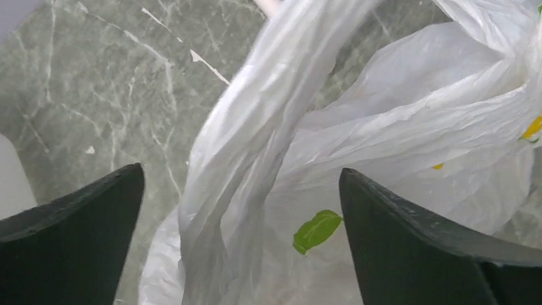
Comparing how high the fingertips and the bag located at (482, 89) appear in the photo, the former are lower.
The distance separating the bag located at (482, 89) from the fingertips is 0.14m.
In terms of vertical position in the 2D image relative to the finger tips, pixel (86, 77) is further up.
